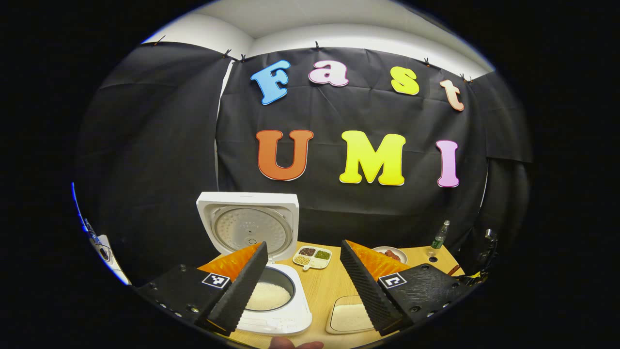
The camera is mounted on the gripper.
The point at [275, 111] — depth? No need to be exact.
75 centimetres

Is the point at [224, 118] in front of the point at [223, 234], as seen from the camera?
no

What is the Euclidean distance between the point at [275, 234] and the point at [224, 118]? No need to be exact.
80 centimetres

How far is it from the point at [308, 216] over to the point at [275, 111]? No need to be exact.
65 centimetres

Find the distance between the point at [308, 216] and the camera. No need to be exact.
76 centimetres

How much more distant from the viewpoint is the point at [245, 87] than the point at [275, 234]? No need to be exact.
40 centimetres

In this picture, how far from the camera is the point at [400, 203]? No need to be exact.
67 centimetres

